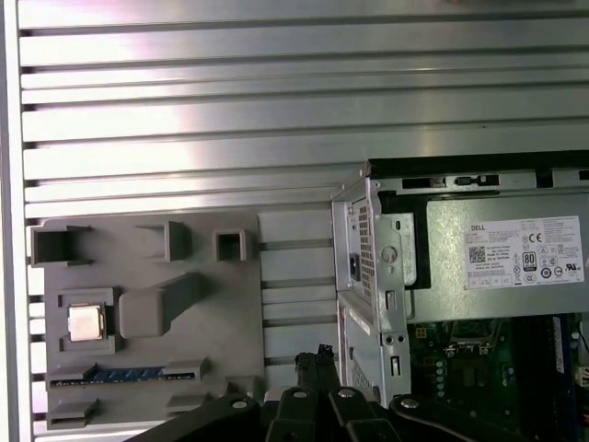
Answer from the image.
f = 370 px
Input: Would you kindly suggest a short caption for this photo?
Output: Open computer beside a grey parts tray
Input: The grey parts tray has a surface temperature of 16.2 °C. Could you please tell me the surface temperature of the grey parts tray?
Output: The surface temperature of the grey parts tray is 16.2 °C.
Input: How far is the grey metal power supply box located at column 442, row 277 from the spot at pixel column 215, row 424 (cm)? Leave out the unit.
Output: 17.4
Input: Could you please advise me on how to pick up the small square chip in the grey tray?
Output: Hold it gently by its edges and avoid touching the contacts underneath.
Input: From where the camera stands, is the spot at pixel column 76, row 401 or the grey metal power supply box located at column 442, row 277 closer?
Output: grey metal power supply box located at column 442, row 277
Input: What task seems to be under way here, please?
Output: Assembling or disassembling a desktop computer
